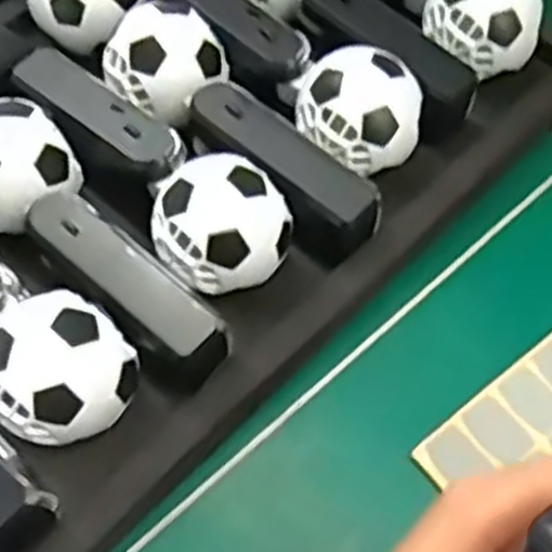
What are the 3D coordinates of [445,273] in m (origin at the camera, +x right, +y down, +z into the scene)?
(0.089, -0.001, 0.437)

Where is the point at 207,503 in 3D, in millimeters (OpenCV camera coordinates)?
(-31, 103, 380)

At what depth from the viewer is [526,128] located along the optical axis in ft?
1.491

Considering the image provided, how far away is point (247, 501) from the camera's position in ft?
1.254

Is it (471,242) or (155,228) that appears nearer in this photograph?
(155,228)

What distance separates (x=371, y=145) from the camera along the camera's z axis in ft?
1.346

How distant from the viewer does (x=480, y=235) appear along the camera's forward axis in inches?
17.56

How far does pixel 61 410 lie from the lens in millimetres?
341

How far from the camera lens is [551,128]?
1.568ft

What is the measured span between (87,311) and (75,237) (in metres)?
0.044

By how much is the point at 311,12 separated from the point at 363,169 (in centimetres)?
10.6

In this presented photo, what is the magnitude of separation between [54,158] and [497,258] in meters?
0.230

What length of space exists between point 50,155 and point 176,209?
2.92 inches

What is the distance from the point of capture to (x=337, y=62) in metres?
0.418

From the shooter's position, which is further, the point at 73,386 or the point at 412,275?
the point at 412,275

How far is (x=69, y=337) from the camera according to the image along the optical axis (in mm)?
343

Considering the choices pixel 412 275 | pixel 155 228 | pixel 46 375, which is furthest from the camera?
pixel 412 275

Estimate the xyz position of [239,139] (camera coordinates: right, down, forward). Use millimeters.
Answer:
(-18, -67, 416)

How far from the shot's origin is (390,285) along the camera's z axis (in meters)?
0.433

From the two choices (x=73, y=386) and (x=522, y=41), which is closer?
(x=73, y=386)

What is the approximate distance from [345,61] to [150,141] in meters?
0.103

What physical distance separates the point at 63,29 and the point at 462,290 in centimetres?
26.0

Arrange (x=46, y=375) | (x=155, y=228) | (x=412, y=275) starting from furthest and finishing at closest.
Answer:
(x=412, y=275) → (x=155, y=228) → (x=46, y=375)
